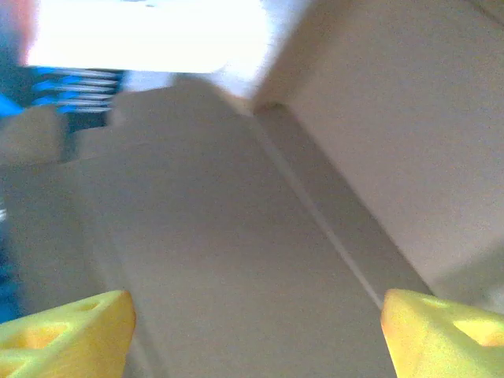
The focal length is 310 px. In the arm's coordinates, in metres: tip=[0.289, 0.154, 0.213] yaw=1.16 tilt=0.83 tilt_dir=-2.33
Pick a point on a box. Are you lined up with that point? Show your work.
Box: pixel (236, 236)
Going straight down, the gripper lands at: (451, 196)
Offset right in the image: about -0.110 m
Offset up in the image: about -0.027 m
Image right, in the arm's axes = (cos(yaw), sin(yaw)) = (cos(1.16), sin(1.16)) = (0.399, 0.917)
Image up, in the arm's axes = (-sin(yaw), cos(yaw)) = (-0.917, 0.399)
Move = offset right * image right + offset up * image up = -0.110 * (0.399, 0.917) + (-0.027) * (-0.917, 0.399) = (-0.019, -0.112) m
Goal = tip + move = (0.289, 0.154) + (-0.019, -0.112) = (0.270, 0.042) m
Distance to move = sqrt((-0.019)^2 + (-0.112)^2) = 0.114 m
Lined up (within 0.02 m)? 0.114 >= 0.02, so no
